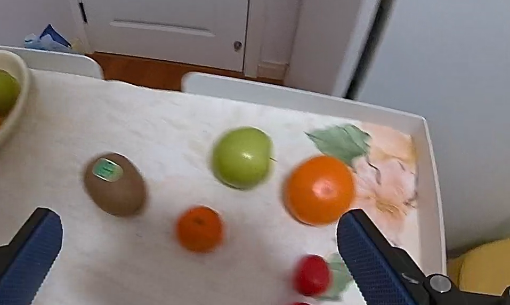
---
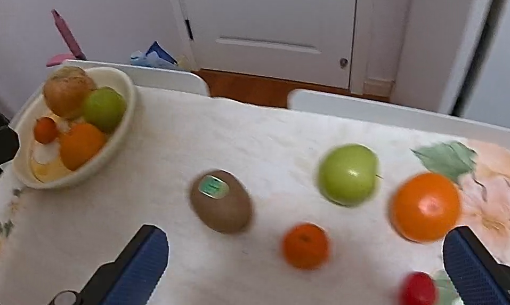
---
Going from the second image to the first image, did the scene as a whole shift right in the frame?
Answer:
no
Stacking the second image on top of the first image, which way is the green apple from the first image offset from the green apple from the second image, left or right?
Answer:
left
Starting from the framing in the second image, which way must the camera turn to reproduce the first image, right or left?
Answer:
right
